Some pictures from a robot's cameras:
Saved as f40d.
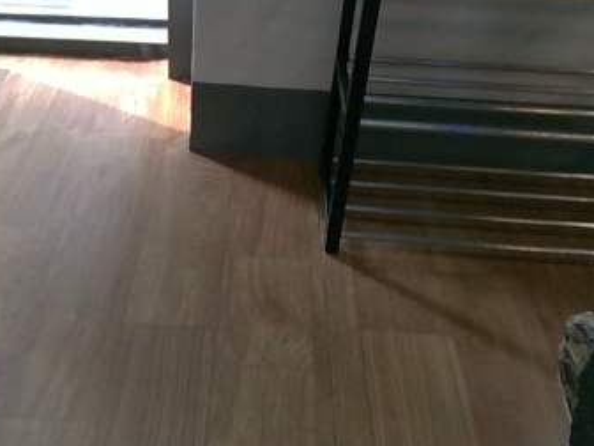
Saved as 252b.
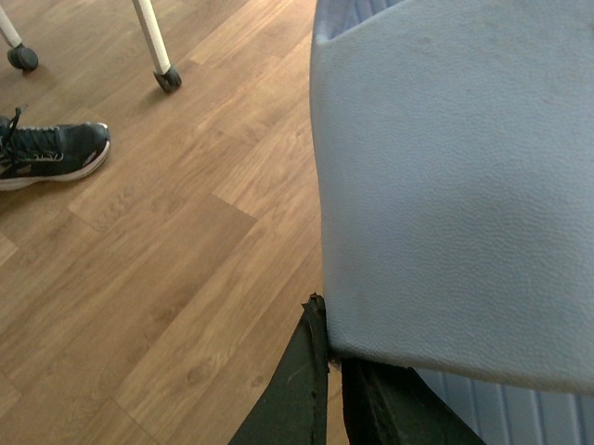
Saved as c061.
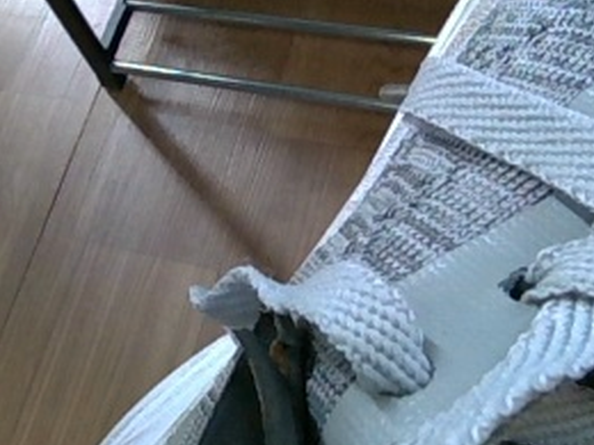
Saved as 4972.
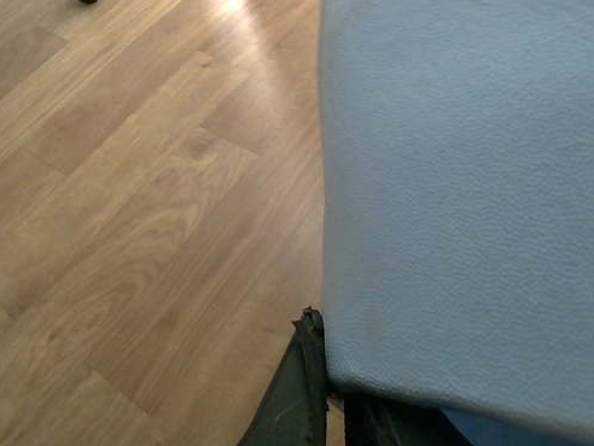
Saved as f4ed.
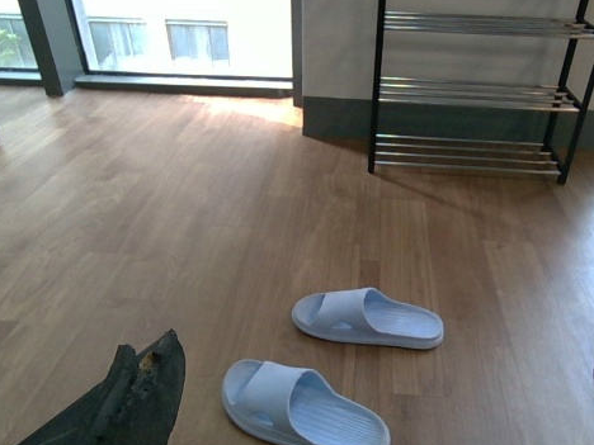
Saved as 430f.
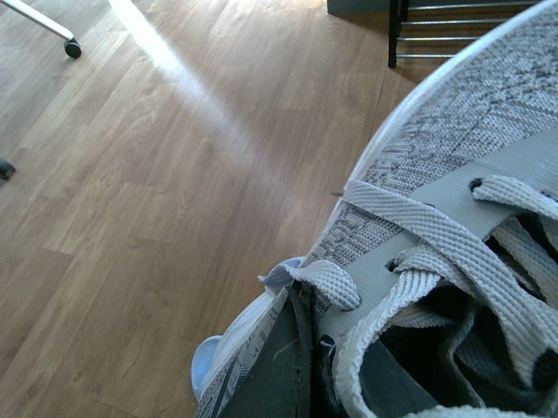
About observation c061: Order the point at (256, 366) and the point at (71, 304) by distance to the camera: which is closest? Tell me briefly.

Looks like the point at (256, 366).

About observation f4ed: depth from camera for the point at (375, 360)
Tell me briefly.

It's about 75.2 centimeters away.

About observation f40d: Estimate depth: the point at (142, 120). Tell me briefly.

It's about 116.8 centimeters away.

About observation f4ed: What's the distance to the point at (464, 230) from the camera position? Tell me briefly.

Somewhere near 104.3 centimeters.

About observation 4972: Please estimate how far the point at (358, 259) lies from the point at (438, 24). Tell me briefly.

I'd say 3.8 centimeters.

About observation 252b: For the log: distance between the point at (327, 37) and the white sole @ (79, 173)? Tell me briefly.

approx 71.8 centimeters

